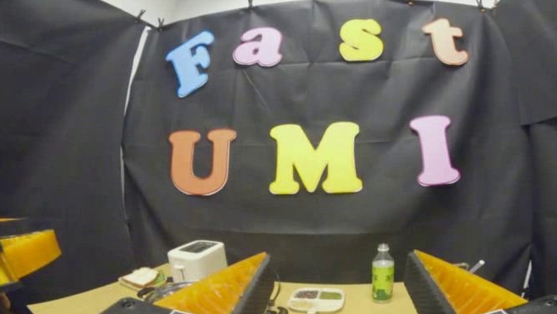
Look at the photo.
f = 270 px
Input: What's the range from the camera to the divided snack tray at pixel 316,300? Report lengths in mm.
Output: around 669 millimeters
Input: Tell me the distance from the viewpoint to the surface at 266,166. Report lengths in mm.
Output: around 1073 millimeters
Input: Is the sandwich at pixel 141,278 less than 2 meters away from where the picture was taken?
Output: yes
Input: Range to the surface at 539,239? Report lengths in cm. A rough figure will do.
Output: around 58 centimeters
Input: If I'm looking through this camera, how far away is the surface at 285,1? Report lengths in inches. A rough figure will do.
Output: around 56 inches
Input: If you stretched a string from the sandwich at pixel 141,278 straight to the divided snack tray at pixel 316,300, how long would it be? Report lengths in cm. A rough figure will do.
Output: around 58 centimeters
